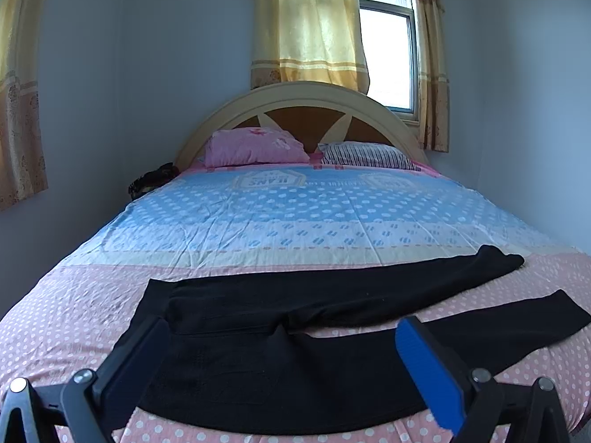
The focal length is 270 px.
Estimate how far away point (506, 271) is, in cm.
46.1
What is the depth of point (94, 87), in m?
1.355
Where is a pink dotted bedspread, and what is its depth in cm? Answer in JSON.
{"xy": [65, 326], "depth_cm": 33.9}
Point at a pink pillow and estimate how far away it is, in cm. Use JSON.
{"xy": [243, 146], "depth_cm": 147.4}
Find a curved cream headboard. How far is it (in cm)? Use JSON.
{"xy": [351, 108], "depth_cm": 174.1}
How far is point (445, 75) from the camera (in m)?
1.501
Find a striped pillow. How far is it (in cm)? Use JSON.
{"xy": [346, 152], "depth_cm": 162.0}
